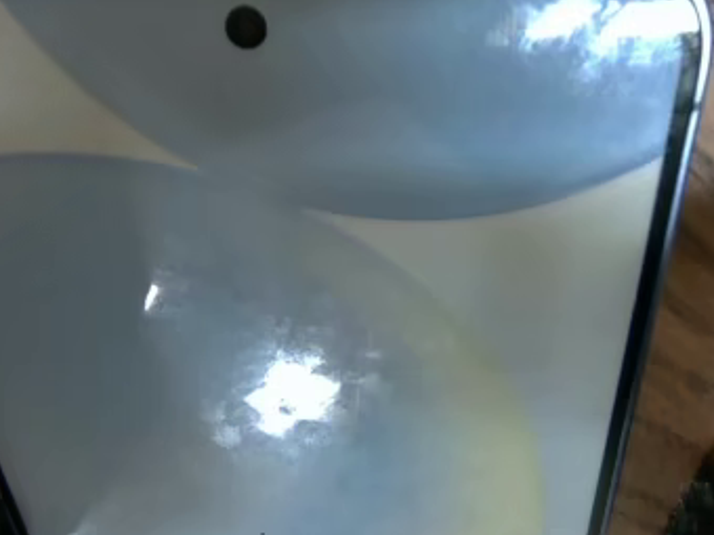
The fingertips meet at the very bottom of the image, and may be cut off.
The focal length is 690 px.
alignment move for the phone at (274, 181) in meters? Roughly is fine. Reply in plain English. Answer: That's 0.01m left and 0.05m up.
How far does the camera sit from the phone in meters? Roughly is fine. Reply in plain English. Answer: I'd say 0.07m.
